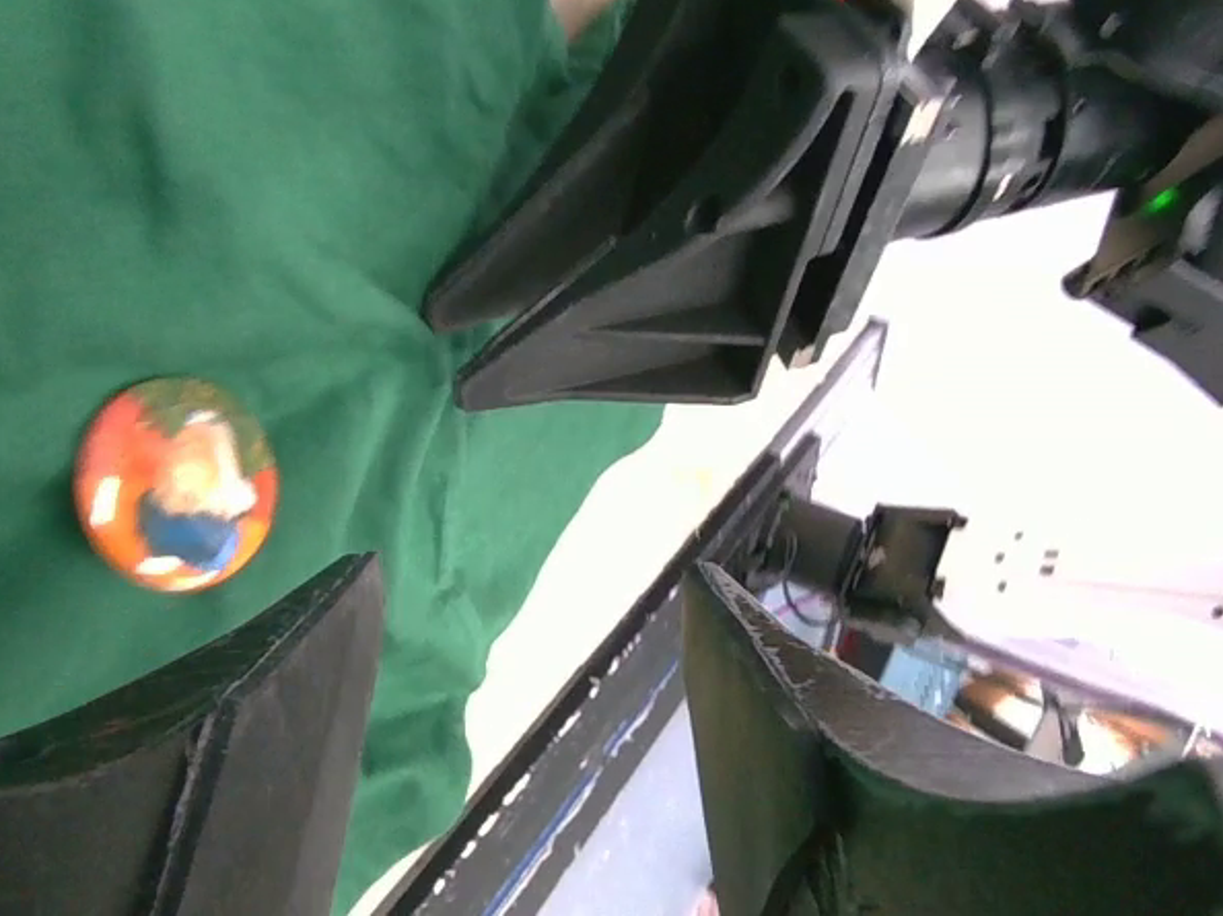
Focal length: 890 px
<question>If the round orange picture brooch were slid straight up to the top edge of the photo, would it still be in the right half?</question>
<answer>no</answer>
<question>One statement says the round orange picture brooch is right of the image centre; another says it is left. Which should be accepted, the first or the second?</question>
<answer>the second</answer>
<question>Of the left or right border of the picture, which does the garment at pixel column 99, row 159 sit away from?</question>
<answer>right</answer>
